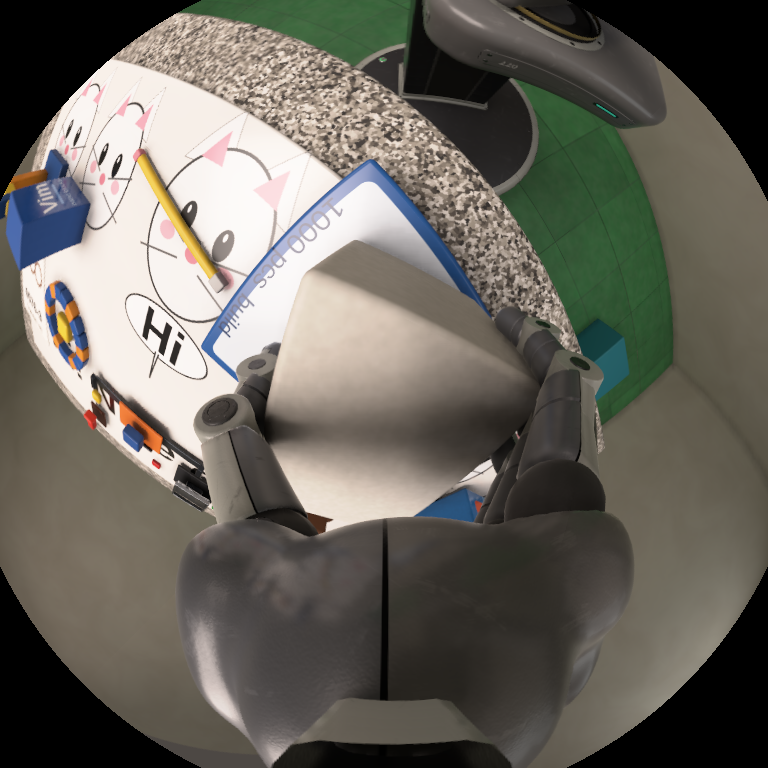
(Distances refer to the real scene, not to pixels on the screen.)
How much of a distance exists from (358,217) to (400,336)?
145mm

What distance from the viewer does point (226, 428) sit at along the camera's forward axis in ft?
0.284

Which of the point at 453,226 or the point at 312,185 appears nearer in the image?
the point at 312,185

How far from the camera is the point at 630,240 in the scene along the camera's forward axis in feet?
2.306

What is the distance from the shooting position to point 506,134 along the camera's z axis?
0.411 metres

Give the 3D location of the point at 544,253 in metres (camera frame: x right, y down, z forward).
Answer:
(0.677, -0.550, 0.834)

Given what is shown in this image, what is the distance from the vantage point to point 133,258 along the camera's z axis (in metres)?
0.202

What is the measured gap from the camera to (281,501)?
0.221 feet

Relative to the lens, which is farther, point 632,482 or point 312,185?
point 632,482

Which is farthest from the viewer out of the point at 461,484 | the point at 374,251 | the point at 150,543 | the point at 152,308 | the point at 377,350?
the point at 150,543

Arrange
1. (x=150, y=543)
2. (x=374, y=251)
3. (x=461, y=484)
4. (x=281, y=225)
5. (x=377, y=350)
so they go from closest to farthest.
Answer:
(x=377, y=350)
(x=374, y=251)
(x=281, y=225)
(x=461, y=484)
(x=150, y=543)

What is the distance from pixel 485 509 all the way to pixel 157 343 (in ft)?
1.481

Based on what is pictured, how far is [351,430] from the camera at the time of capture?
0.358 ft

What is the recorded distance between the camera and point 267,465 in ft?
0.258

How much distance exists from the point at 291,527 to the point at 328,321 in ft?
0.208

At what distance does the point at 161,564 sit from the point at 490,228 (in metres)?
2.308

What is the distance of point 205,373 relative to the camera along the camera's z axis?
31.5cm

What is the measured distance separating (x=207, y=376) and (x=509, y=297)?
419 mm

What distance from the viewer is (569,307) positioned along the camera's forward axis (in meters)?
0.964

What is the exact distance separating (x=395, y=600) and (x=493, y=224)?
28.9 centimetres

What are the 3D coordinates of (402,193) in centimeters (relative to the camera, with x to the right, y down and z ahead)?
(1.4, -14.5, 15.8)

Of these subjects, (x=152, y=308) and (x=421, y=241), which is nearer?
(x=421, y=241)

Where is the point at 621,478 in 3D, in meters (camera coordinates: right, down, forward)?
(1.596, 0.635, 1.108)
